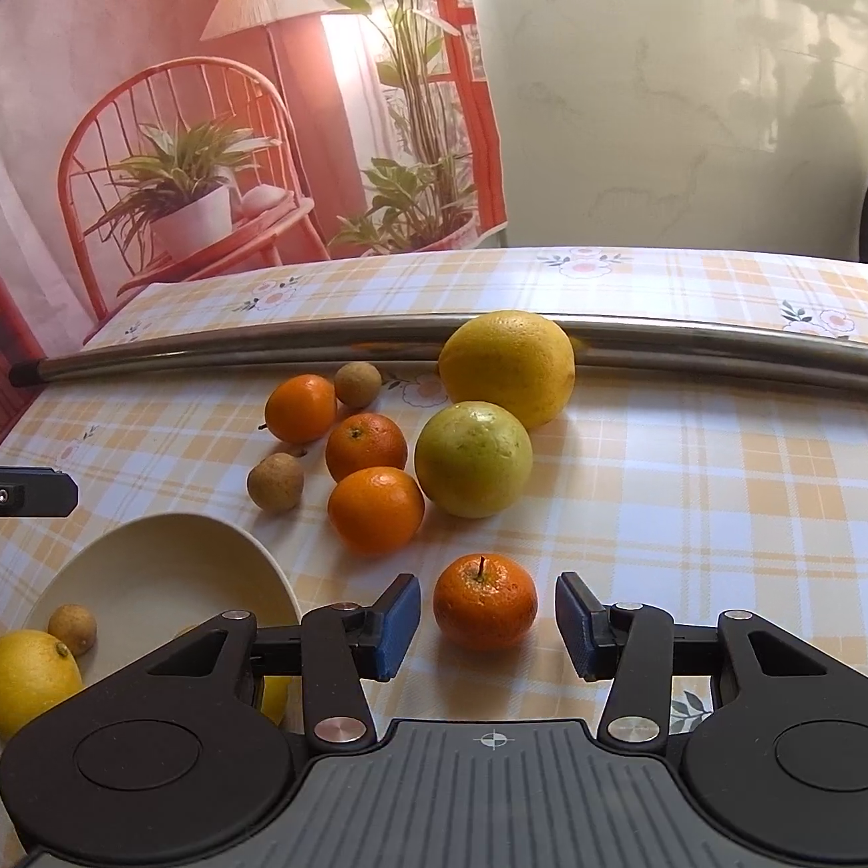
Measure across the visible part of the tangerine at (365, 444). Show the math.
Real span ≈ 3.6 cm
Edge pixels: (325, 452), (403, 437)
Span in the image = √((403 − 325)² + (452 − 437)²) = 79 px
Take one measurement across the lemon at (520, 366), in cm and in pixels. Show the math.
Real span ≈ 6.0 cm
Edge pixels: (448, 340), (573, 386)
Span in the image = √((573 − 448)² + (386 − 340)²) = 133 px
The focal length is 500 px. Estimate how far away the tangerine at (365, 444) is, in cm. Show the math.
Distance = focal length × real span / span in the image = 500 × 3.6 / 79 = 22.8 cm
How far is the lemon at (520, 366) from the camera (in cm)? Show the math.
Distance = focal length × real span / span in the image = 500 × 6.0 / 133 = 22.6 cm
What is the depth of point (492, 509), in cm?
19.9
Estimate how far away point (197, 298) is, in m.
0.452
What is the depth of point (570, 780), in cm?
4.9
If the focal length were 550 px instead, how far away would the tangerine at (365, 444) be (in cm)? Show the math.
Distance = focal length × real span / span in the image = 550 × 3.6 / 79 = 25.1 cm
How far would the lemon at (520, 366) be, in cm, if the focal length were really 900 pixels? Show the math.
Distance = focal length × real span / span in the image = 900 × 6.0 / 133 = 40.6 cm
